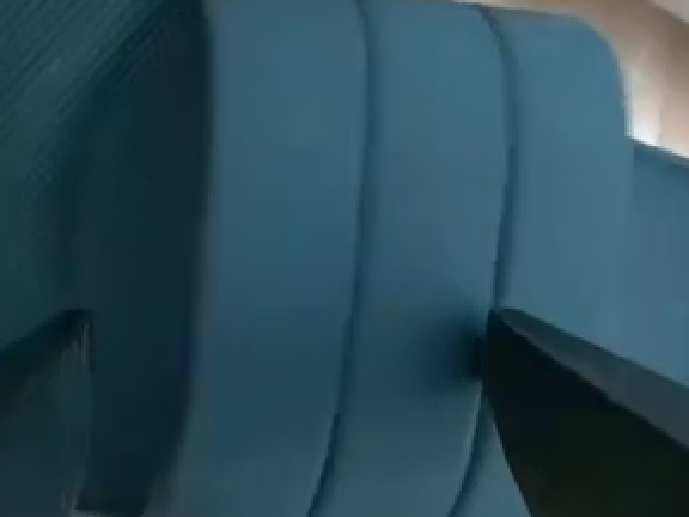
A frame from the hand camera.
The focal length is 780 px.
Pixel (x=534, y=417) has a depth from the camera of 9.8 cm.
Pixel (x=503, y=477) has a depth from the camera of 11.8 cm.
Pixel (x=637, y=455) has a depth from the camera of 8.0 cm.
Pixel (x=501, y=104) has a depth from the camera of 11.3 cm.
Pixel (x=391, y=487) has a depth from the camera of 11.4 cm.
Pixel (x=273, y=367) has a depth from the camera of 10.4 cm.
